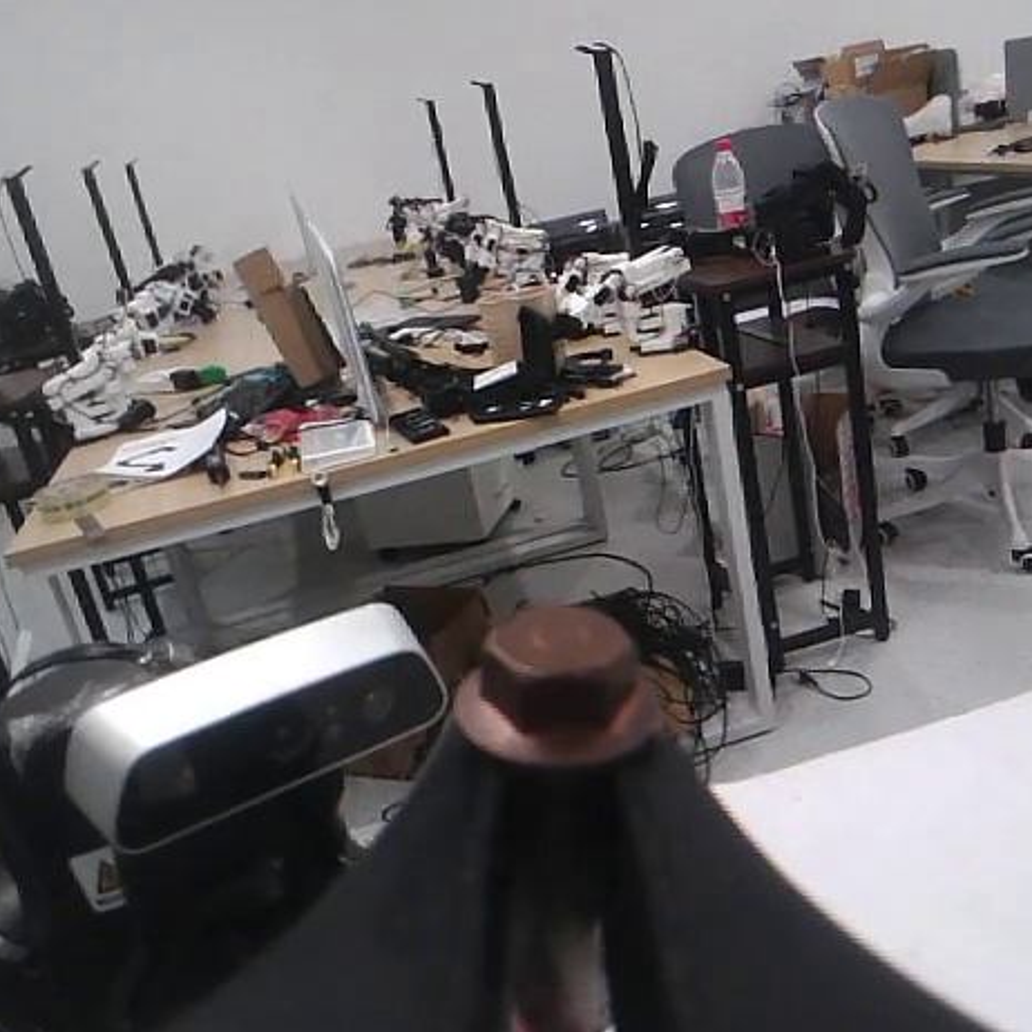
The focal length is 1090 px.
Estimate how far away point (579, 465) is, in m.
3.269
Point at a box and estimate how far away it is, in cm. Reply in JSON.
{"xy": [287, 311], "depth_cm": 216.3}
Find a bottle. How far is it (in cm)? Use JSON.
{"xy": [727, 179], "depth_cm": 225.8}
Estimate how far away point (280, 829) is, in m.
0.249
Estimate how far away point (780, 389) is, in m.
2.455
